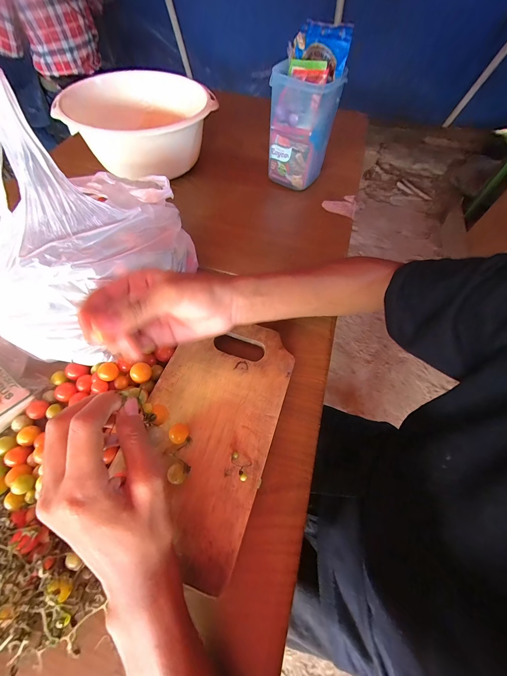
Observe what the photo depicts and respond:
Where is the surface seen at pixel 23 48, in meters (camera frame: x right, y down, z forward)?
(-0.914, -1.154, 1.052)

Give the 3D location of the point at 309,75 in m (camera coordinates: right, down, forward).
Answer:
(0.083, -0.391, 0.394)

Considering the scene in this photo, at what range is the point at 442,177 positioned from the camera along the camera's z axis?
1.94 metres

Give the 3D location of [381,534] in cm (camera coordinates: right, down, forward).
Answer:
(14.8, 22.7, 30.5)

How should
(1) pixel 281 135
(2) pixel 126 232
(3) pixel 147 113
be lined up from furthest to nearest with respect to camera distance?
(3) pixel 147 113
(1) pixel 281 135
(2) pixel 126 232

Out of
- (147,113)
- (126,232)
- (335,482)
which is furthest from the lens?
(147,113)

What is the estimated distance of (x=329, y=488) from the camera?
381 mm

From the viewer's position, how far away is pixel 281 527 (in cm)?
24.0

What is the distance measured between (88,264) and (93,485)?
0.20 meters

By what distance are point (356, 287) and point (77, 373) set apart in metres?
0.34

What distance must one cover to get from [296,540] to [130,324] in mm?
235

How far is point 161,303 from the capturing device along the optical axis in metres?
0.21

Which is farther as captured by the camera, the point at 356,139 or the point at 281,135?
the point at 356,139

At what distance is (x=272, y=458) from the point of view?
0.27 metres

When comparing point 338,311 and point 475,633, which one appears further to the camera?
point 338,311

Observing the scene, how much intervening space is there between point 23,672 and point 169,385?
0.23 meters

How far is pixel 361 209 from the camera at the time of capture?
1.73 meters

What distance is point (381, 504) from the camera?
1.072 feet

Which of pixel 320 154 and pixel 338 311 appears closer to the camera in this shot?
pixel 338 311

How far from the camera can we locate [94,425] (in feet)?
0.54

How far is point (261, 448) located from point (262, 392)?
0.185 ft

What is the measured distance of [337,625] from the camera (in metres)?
0.31

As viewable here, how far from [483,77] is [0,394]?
2.87 metres
